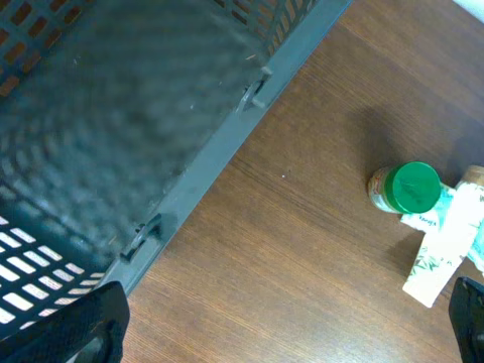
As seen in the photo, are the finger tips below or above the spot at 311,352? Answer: above
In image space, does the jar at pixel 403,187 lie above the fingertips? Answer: yes
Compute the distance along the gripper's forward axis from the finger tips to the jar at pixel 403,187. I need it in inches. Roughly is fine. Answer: 11
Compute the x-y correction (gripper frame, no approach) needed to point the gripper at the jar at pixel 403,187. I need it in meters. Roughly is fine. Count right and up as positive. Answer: 0.14, -0.11
